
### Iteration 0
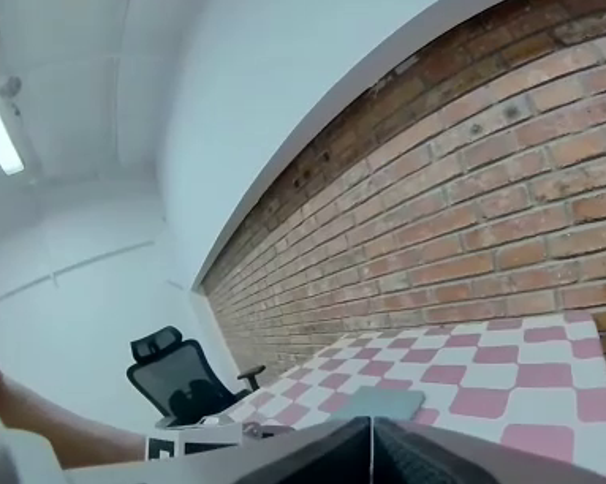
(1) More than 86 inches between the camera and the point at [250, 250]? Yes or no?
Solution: no
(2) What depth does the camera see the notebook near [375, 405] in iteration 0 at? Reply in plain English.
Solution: 12.7 inches, roughly.
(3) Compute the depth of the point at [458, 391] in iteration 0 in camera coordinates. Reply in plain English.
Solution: About 10.6 inches from the camera.

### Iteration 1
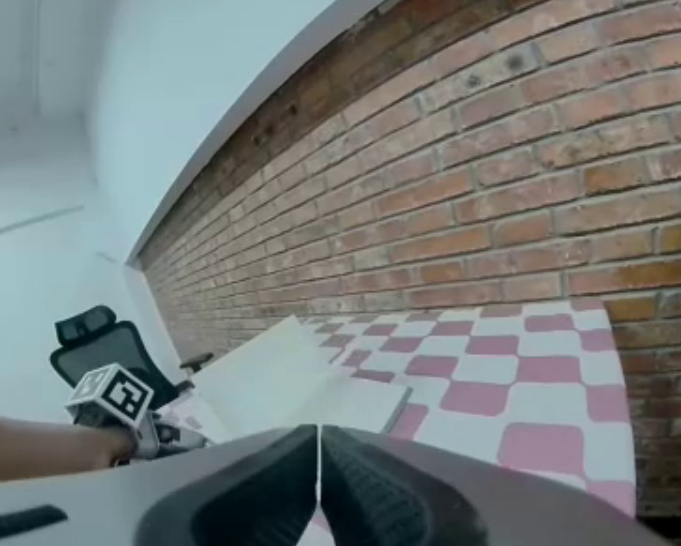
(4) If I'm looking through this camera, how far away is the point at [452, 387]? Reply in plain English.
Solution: Its depth is about 14.6 inches.
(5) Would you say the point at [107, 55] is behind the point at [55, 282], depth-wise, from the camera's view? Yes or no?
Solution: no
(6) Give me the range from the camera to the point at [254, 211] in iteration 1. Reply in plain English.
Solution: The point at [254, 211] in iteration 1 sits about 39.0 inches away.
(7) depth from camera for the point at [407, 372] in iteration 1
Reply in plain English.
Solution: 17.6 inches.

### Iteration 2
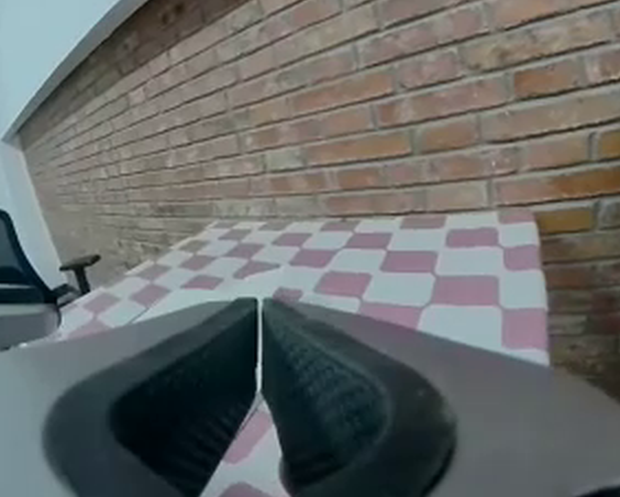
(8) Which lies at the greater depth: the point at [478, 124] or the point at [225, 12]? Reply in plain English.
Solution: The point at [225, 12] is the farther one.
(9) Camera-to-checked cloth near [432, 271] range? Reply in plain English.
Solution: 19.5 inches, roughly.
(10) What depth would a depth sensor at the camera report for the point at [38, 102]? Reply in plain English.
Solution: I'd estimate 50.1 inches.
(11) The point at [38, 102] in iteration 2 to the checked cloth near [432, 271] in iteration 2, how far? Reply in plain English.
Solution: Around 75.5 inches, point to point.
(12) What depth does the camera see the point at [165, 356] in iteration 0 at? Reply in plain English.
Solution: The point at [165, 356] in iteration 0 sits about 55.7 inches away.
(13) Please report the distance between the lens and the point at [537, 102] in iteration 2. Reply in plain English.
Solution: Approximately 18.0 inches.
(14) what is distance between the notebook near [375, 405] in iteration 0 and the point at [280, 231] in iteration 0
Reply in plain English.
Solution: Best guess: 35.4 inches.
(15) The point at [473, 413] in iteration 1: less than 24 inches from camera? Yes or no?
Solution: yes
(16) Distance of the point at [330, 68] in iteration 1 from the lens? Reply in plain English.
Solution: I'd estimate 24.5 inches.
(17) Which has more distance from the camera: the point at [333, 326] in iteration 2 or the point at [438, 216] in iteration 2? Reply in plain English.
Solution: The point at [438, 216] in iteration 2 is further.
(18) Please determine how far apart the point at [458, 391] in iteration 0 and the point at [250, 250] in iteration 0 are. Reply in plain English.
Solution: 52.0 inches or so.
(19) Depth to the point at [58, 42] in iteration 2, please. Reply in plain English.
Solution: Maybe 32.6 inches.
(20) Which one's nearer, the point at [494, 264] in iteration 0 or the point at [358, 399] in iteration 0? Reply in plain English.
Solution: I'd say the point at [358, 399] in iteration 0.
